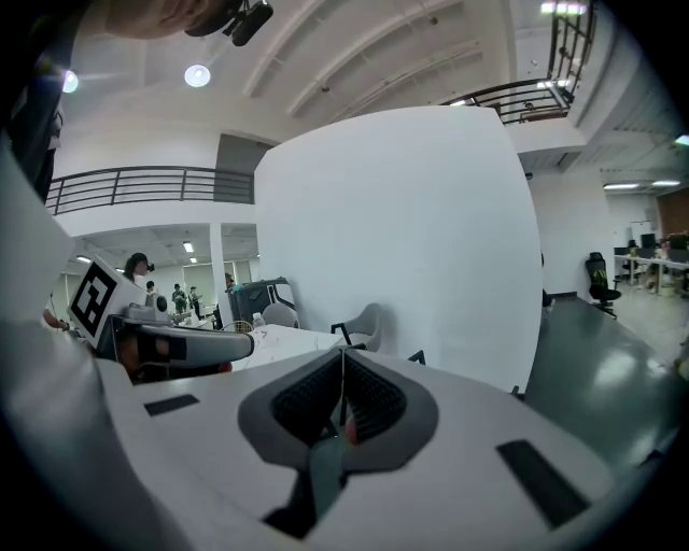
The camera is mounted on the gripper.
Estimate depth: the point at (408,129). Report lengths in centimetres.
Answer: 94.8 cm or so.
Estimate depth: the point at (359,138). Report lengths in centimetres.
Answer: 124.1 cm or so.
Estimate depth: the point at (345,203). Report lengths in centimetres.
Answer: 146.0 cm or so.
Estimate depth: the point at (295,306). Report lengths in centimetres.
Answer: 229.1 cm or so.
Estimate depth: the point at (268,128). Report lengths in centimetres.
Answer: 322.4 cm or so.
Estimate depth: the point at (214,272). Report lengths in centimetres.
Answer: 261.1 cm or so.
